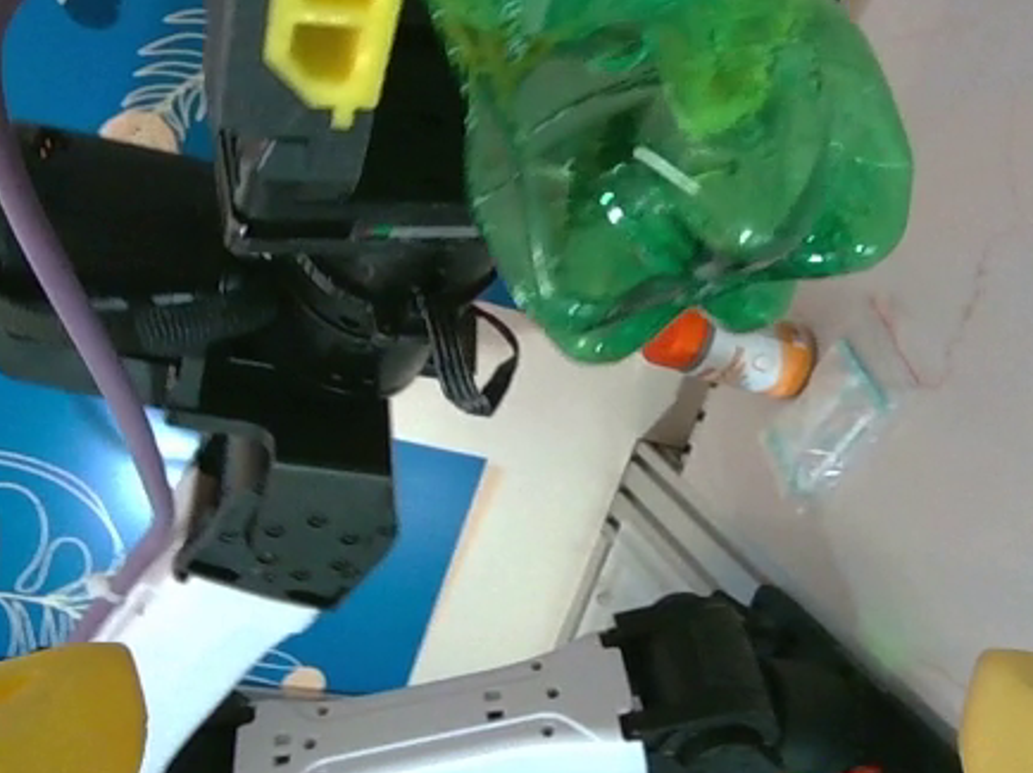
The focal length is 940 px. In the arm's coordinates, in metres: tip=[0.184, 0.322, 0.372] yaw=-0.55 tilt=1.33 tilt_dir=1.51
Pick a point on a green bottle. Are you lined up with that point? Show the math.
Green bottle: at (665, 98)
Going straight down, the gripper lands: right of the picture
Gap right in the picture ≈ 0.019 m, ignoring height (the point only appears left of the landing spot because of the viewpoint)
Gap up in the picture ≈ 0.070 m
Picture right, in the arm's axes = (cos(yaw), sin(yaw)) = (cos(-0.55), sin(-0.55)) = (0.853, -0.523)
Picture up, in the arm's axes = (-sin(yaw), cos(yaw)) = (0.523, 0.853)
Move = gap right * picture right + gap up * picture up = 0.019 * (0.853, -0.523) + 0.070 * (0.523, 0.853) = (0.053, 0.050) m
Target = tip + move = (0.184, 0.322) + (0.053, 0.050) = (0.237, 0.372) m
Length of the move = sqrt(0.053^2 + 0.050^2) = 0.073 m
Lined up (within 0.02 m)? 0.073 >= 0.02, so no
